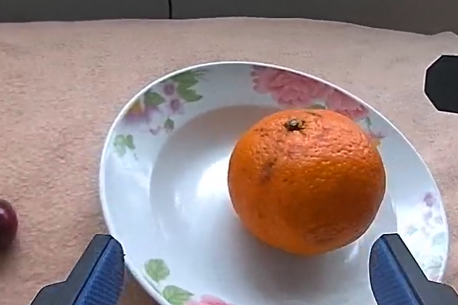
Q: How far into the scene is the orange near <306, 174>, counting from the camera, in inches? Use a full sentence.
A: The z-distance from the camera to the orange near <306, 174> is 7.2 inches.
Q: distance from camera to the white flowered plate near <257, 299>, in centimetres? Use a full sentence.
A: Along the camera's viewing axis, the white flowered plate near <257, 299> is 18.5 centimetres out.
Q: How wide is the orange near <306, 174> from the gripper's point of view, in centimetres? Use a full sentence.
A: The real width of the orange near <306, 174> is roughly 7.0 centimetres.
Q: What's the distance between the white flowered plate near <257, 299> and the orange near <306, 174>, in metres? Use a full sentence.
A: The direct distance between the white flowered plate near <257, 299> and the orange near <306, 174> works out to 0.059 metres.
